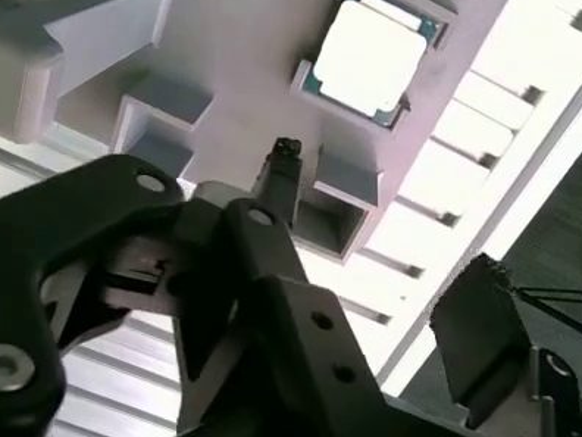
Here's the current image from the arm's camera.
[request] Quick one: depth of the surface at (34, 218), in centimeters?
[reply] 8.8 centimeters
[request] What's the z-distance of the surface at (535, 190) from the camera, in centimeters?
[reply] 31.4 centimeters
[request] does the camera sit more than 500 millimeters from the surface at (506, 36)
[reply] No
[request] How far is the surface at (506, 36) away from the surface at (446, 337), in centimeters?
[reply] 18.9 centimeters
